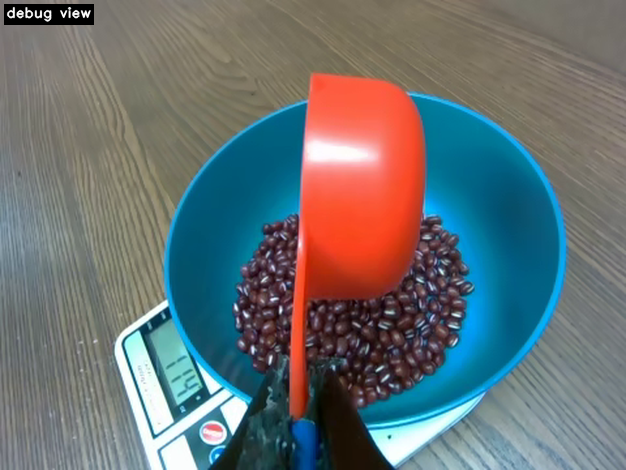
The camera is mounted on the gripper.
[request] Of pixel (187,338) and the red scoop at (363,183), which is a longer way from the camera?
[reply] pixel (187,338)
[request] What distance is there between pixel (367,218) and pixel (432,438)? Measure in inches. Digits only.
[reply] 6
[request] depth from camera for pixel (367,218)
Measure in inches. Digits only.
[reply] 4
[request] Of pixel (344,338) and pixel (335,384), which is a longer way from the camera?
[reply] pixel (344,338)
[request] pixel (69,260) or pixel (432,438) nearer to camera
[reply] pixel (432,438)
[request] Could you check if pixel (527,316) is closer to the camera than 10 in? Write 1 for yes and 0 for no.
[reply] 1
